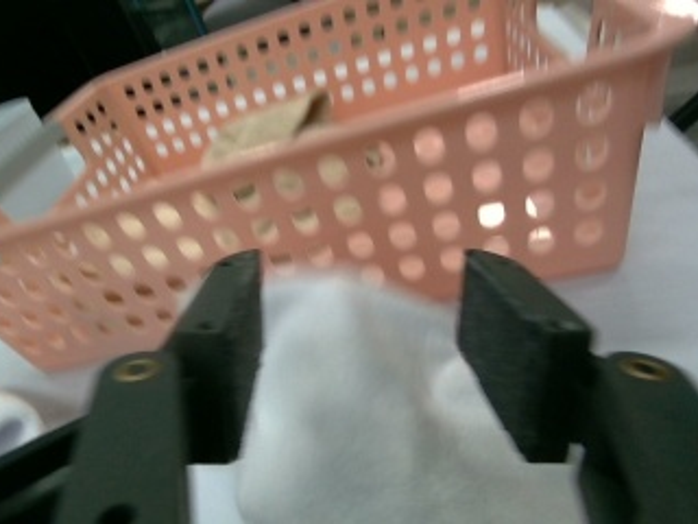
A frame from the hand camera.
Point x=31, y=466 — depth?
(A) 6.0 centimetres
(B) 2.9 centimetres
(C) 12.5 centimetres
(D) 1.4 centimetres
Answer: (A)
What depth would a depth sensor at the camera report for point x=225, y=300?
(A) 8.1 centimetres
(B) 4.0 centimetres
Answer: (A)
How much distance separates the camera from point x=275, y=429?
(A) 14.7 centimetres
(B) 7.4 centimetres
Answer: (A)
Say how far point x=225, y=300 is from point x=275, y=429.
(A) 8.0 centimetres
(B) 4.1 centimetres
Answer: (A)
Estimate the distance from the camera to point x=328, y=361.
(A) 8.7 centimetres
(B) 4.8 centimetres
(C) 15.6 centimetres
(D) 2.7 centimetres
Answer: (C)
What's the distance from my viewpoint to point x=642, y=88?
(A) 8.9 centimetres
(B) 12.8 centimetres
(C) 18.5 centimetres
Answer: (B)
Depth-wise, point x=258, y=68 or point x=326, y=263: which comes first?
(A) point x=258, y=68
(B) point x=326, y=263
Answer: (B)
